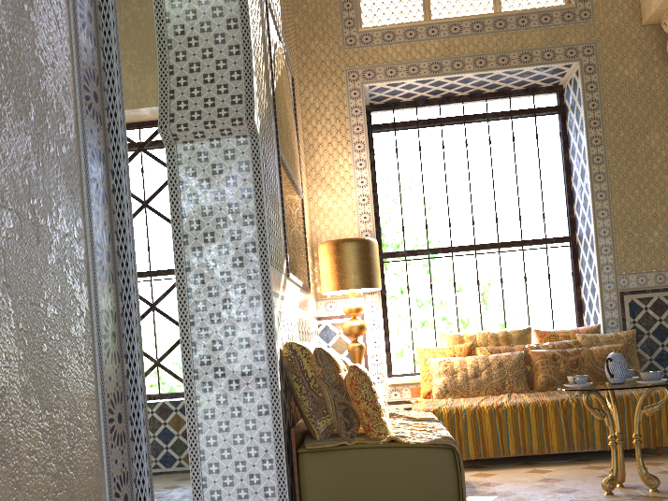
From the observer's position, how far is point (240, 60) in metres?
6.17

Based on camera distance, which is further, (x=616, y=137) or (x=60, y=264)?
(x=616, y=137)

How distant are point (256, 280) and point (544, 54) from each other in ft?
22.1

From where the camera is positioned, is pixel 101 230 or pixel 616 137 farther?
pixel 616 137

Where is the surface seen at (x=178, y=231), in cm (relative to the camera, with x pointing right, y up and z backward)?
(-114, 14, -607)

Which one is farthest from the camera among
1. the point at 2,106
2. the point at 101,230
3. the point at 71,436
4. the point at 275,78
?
the point at 275,78

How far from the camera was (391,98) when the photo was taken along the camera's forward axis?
12028 millimetres

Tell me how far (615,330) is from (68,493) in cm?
980

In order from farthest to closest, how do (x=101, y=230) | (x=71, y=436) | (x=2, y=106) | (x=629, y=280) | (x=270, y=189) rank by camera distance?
(x=629, y=280) → (x=270, y=189) → (x=101, y=230) → (x=71, y=436) → (x=2, y=106)

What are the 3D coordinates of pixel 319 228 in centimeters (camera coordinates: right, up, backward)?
(-20, 29, -1110)

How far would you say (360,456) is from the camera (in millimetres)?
6197

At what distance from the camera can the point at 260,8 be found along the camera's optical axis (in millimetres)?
7337

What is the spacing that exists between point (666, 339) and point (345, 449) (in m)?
6.12

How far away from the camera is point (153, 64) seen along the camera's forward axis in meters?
11.5

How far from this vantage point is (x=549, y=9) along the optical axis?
11.3 metres

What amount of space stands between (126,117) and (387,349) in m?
4.92

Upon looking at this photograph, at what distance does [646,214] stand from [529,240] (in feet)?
5.36

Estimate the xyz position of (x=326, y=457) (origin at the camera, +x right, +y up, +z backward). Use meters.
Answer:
(-0.05, -1.58, -6.22)

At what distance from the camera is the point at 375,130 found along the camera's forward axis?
12.2 metres

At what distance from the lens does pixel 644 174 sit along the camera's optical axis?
11.0 m

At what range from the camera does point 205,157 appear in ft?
20.1

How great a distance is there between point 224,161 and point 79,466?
4.28 metres

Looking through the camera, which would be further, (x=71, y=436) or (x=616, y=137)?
(x=616, y=137)
